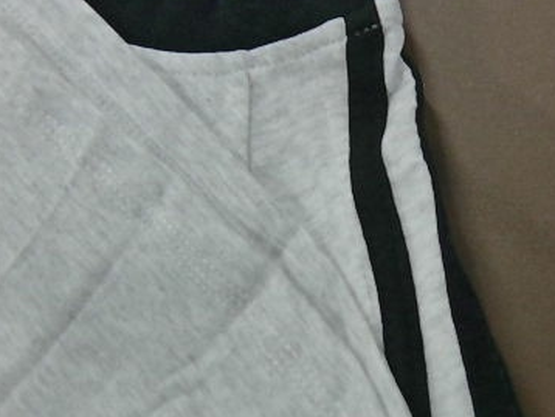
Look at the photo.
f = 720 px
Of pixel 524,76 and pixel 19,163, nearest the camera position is pixel 524,76.
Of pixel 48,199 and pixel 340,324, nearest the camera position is pixel 340,324.
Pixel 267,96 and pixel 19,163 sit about 8.3 cm from each other.
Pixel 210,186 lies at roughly 21.7 cm from the camera.
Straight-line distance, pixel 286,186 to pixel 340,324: 4.4 cm.
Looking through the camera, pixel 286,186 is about 21.3 cm away.
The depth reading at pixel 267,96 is 22.1 cm.
